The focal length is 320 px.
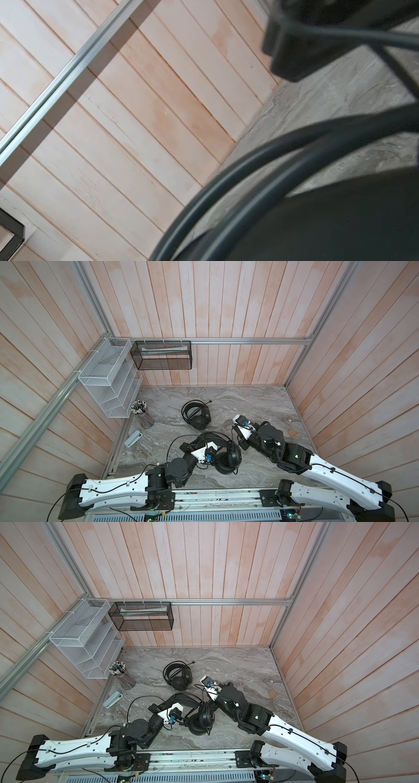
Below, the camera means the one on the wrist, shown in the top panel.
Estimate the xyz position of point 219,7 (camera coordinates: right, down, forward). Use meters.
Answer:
(0.012, -0.265, 0.851)

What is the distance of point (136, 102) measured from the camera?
0.73 meters

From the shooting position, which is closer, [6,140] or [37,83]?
[6,140]

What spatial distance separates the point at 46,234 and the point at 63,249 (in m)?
0.05

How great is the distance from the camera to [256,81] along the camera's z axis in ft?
2.93

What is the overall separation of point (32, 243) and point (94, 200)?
0.504ft

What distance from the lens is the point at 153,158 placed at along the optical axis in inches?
28.97

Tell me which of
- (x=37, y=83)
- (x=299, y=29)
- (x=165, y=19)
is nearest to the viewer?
(x=299, y=29)

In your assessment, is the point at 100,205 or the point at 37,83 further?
the point at 100,205

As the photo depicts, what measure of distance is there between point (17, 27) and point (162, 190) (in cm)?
43.9

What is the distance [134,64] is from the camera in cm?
72.9

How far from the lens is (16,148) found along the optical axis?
584 mm

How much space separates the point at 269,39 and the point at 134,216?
0.62m

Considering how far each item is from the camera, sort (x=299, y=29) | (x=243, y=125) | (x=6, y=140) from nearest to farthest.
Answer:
(x=299, y=29), (x=6, y=140), (x=243, y=125)

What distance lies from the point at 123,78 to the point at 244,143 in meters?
0.30

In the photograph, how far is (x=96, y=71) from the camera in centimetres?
68.3

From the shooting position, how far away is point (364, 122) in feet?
0.27

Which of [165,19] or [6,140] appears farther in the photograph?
[165,19]

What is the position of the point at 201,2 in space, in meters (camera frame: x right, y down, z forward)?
(-0.031, -0.271, 0.825)

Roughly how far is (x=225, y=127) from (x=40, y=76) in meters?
0.45

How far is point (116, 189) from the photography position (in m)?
0.69

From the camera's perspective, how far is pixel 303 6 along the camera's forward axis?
140mm

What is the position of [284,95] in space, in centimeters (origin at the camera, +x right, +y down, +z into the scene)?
(15.9, -6.6, 81.6)
